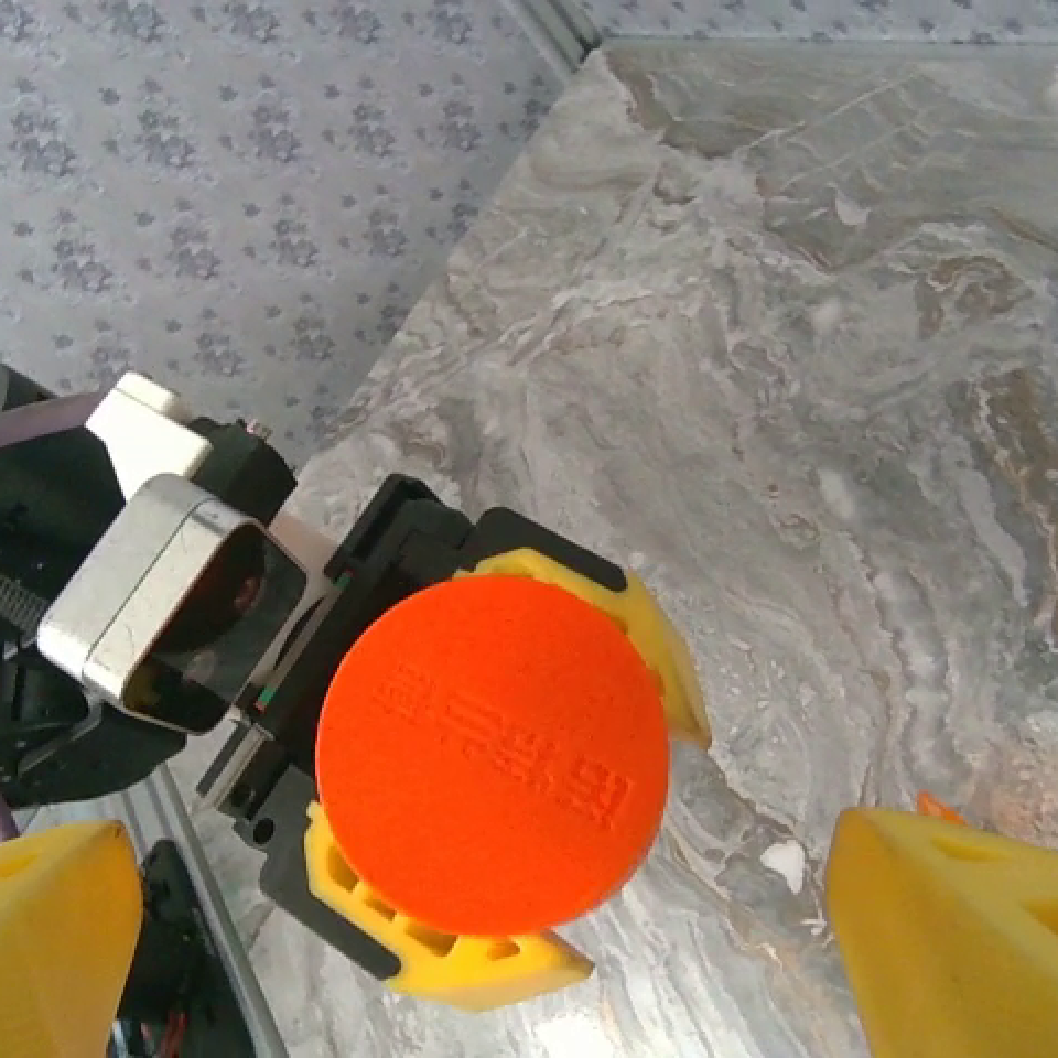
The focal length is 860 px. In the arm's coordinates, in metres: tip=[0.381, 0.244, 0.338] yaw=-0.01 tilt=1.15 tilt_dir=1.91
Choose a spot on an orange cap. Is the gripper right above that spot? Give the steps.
Orange cap: at (497, 750)
Spot straight below the gripper: (593, 888)
Gap right in the image ≈ -0.007 m
Gap up in the image ≈ 0.017 m
Image right, in the arm's axes = (cos(yaw), sin(yaw)) = (cos(-0.01), sin(-0.01)) = (1.000, -0.010)
Image up, in the arm's axes = (-sin(yaw), cos(yaw)) = (0.010, 1.000)
Move = gap right × image right + gap up × image up = -0.007 × (1.000, -0.010) + 0.017 × (0.010, 1.000) = (-0.007, 0.017) m
New position = tip + move = (0.381, 0.244) + (-0.007, 0.017) = (0.374, 0.261) m
Length of the move = √((-0.007)² + 0.017²) = 0.018 m
Lined up (within 0.02 m)? 0.018 < 0.02, so yes
